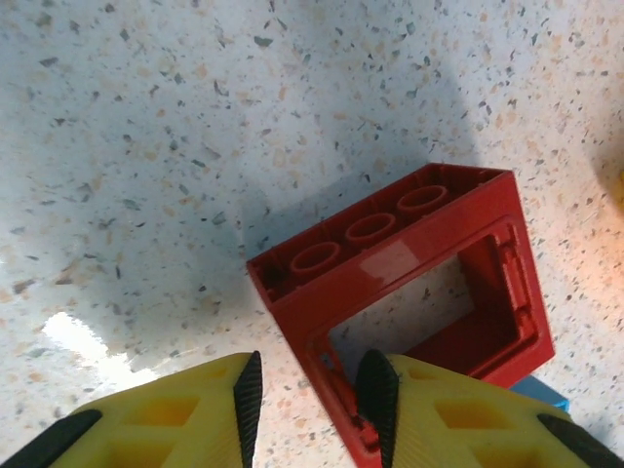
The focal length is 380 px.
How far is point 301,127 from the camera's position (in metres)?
0.10

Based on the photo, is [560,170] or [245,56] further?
[560,170]

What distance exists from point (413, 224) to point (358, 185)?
29 mm

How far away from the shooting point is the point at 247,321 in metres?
0.11

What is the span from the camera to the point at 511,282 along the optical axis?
0.10 meters

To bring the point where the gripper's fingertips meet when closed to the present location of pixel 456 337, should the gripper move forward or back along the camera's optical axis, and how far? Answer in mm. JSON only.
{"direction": "forward", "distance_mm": 28}

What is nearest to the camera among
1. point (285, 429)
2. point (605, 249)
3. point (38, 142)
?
point (38, 142)

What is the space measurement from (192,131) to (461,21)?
0.08 metres

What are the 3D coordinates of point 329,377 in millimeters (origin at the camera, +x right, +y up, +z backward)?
(4, -34, -88)

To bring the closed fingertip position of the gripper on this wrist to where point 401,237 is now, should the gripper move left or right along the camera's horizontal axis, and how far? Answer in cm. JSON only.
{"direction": "right", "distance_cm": 1.8}

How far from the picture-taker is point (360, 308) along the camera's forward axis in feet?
0.28

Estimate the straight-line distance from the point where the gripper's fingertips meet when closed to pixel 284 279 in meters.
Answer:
0.02

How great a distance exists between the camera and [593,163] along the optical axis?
5.34 inches

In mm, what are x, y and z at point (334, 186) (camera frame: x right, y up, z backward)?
(6, 13, -107)

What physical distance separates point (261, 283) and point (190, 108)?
45 mm

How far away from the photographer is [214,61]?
90 millimetres

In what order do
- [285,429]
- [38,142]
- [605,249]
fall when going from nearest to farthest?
[38,142] → [285,429] → [605,249]

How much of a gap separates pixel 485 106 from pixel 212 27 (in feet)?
0.27

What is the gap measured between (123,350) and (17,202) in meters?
0.04

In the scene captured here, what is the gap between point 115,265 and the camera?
9.4cm

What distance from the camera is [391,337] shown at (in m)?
0.12

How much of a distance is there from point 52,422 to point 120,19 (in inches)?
3.96

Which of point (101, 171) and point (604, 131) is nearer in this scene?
point (101, 171)

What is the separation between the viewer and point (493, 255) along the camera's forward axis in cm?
9.7

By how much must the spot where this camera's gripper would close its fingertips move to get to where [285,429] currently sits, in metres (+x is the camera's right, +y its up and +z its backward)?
(-0.010, -0.028, -0.027)

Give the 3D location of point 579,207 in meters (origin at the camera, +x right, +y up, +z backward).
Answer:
(0.099, 0.010, -0.139)
